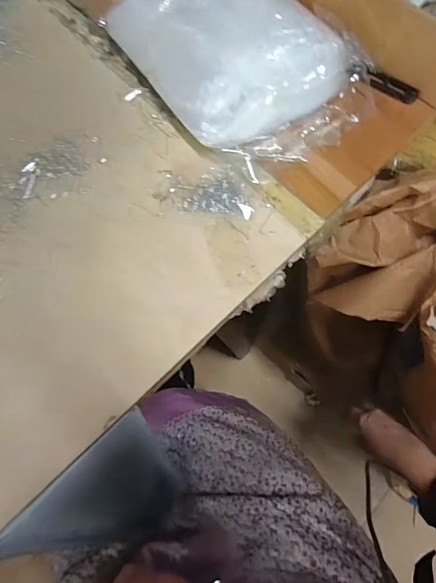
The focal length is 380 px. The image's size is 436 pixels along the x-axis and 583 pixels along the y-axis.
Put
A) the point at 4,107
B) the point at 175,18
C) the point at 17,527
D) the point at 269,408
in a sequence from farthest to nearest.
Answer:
the point at 269,408, the point at 4,107, the point at 175,18, the point at 17,527

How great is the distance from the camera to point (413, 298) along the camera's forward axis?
0.44 meters

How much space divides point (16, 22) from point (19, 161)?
22.7cm

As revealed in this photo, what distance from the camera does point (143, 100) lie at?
43.9 centimetres

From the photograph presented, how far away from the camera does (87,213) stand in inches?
16.28

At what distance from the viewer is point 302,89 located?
1.228 ft

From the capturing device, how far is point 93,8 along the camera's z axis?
494 mm

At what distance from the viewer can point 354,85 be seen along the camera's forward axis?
39.4cm

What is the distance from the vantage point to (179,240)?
0.39 meters

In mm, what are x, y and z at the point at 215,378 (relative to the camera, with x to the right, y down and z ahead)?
(4, 224, 1081)

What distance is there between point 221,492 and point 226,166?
382 mm

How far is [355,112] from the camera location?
38.9 cm

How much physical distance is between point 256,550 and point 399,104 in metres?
0.50

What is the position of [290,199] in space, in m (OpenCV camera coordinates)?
(0.079, -0.099, 0.383)

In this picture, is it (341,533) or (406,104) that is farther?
(341,533)

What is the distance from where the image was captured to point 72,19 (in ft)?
1.62

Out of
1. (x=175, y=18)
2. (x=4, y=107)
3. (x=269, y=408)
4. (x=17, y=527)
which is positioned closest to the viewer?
(x=17, y=527)

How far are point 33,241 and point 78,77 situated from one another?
0.22 metres

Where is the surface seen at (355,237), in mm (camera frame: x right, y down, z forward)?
(165, -66, 428)

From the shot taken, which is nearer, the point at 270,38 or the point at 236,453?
the point at 270,38

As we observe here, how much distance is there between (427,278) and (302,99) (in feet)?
0.82

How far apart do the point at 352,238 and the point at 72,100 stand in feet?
1.22

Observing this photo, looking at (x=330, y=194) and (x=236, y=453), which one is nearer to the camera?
(x=330, y=194)
